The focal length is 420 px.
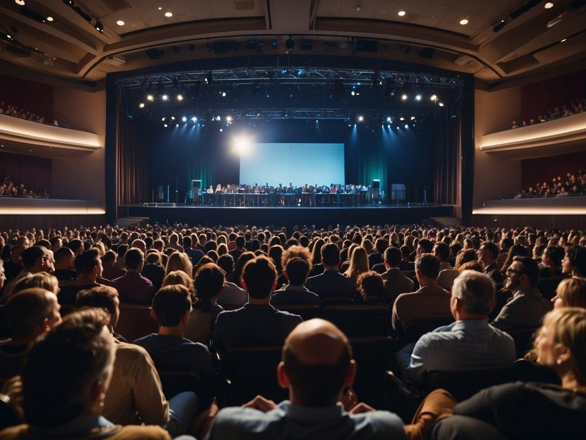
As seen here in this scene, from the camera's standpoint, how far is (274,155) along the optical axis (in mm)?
22732

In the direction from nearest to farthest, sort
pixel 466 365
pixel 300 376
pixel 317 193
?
1. pixel 300 376
2. pixel 466 365
3. pixel 317 193

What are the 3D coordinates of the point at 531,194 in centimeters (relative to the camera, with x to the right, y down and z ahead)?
(982, -103, 1771)

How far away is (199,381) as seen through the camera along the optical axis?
223cm

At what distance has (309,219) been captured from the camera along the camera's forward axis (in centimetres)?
1666

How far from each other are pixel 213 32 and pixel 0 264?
12.0 meters

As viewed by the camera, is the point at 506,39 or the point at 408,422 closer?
the point at 408,422

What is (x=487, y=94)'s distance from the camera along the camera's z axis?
1899cm

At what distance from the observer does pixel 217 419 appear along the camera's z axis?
128cm

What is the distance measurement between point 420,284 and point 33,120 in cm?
1862

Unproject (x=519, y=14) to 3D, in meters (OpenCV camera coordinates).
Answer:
(6.36, -5.78, 12.08)

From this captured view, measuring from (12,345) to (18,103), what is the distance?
20.6 meters

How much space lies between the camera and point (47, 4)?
40.2 feet

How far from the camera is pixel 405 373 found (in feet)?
8.89

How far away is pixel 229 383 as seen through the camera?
8.19 feet

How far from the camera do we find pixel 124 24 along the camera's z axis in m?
13.6

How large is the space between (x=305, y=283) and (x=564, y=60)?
16.9m

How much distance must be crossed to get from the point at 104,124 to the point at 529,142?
711 inches

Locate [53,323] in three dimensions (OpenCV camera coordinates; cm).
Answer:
(-120, 51, 208)

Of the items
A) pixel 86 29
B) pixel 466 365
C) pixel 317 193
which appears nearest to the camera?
pixel 466 365

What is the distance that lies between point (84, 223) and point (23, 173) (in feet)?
14.0

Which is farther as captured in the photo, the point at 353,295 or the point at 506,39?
the point at 506,39

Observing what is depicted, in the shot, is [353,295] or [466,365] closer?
[466,365]
